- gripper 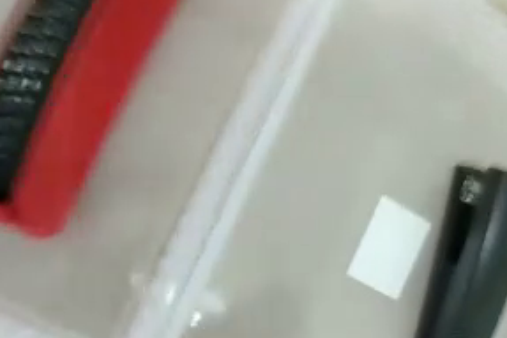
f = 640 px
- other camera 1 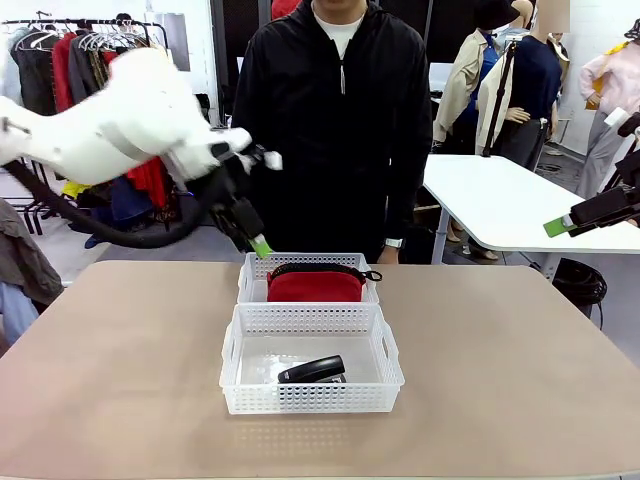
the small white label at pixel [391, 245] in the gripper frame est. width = 3 cm
